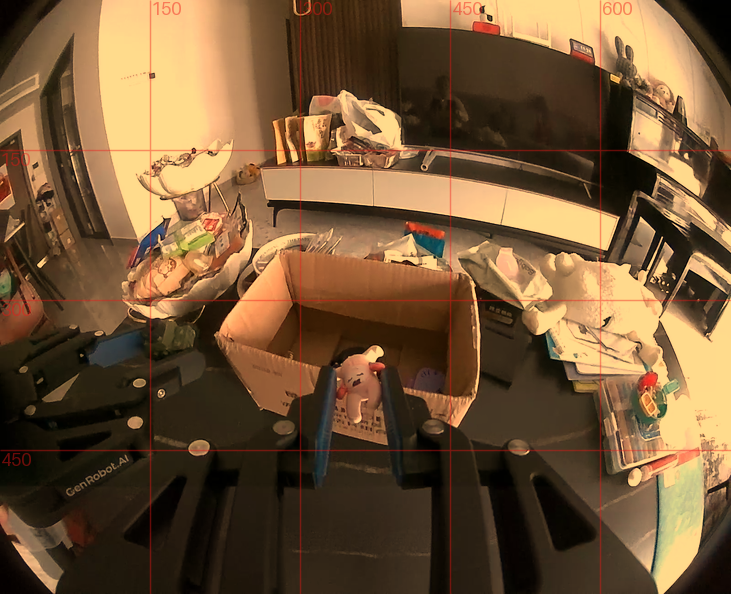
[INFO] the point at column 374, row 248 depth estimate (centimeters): 44.6
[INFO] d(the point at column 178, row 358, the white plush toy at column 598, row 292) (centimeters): 51.4
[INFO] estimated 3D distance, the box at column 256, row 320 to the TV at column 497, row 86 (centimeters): 152.3
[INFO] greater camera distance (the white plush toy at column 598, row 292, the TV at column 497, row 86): TV
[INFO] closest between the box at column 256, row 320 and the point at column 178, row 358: point at column 178, row 358
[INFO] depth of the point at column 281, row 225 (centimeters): 168.8
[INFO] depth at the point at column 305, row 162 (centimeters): 138.9
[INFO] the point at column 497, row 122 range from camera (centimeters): 111.9
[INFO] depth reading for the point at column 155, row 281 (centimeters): 34.4
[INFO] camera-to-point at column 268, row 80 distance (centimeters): 249.0
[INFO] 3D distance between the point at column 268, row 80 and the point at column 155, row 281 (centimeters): 343.6
